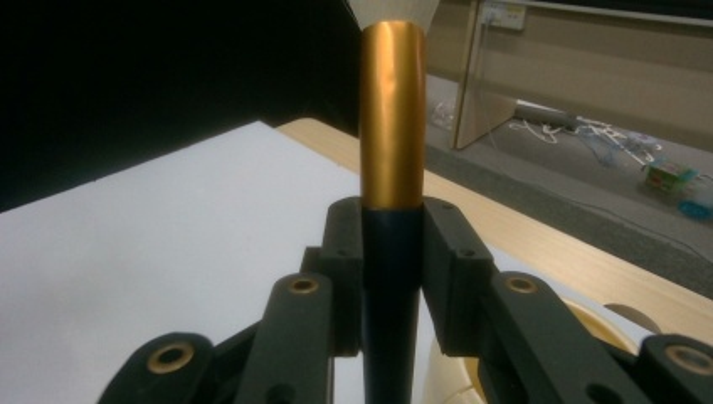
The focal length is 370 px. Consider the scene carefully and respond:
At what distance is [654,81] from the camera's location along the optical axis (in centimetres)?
112.0

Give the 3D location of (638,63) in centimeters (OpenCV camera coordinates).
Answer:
(88.0, -43.6, 112.5)

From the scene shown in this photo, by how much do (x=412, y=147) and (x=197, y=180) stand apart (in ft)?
1.41

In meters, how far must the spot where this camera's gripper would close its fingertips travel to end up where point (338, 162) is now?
0.41

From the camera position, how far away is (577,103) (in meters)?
1.31

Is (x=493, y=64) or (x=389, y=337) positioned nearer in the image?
(x=389, y=337)

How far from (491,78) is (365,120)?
160.2 cm

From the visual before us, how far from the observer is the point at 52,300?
31.1 centimetres

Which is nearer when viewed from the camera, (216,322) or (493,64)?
(216,322)

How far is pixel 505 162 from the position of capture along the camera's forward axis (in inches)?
64.72

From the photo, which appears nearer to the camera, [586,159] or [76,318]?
[76,318]

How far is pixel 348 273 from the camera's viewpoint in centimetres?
6.5

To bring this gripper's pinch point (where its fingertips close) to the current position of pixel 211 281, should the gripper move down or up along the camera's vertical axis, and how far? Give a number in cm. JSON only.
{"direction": "down", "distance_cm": 6.2}

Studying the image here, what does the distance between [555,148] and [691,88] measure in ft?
2.16

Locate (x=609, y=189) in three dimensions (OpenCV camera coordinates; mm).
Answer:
(1031, -58, 1468)

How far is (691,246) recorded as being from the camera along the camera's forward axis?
121.3 centimetres

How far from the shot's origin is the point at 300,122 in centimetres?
62.4

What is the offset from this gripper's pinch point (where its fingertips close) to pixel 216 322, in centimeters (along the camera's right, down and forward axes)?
(-12.1, 8.8, 18.2)

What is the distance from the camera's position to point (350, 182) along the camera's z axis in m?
0.45

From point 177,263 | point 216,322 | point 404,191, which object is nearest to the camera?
point 404,191

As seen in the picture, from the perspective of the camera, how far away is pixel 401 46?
8.1cm

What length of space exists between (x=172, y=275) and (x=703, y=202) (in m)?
1.79

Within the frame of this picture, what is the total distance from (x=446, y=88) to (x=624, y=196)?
116.4cm

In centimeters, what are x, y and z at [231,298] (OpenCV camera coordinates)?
(-10.6, 8.1, 31.2)

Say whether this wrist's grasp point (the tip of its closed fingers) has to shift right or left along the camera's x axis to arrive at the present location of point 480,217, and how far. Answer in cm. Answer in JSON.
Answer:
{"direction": "right", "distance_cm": 13.2}

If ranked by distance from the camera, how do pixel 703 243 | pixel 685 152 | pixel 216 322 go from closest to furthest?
pixel 216 322 → pixel 703 243 → pixel 685 152

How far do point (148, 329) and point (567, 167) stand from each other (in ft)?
5.67
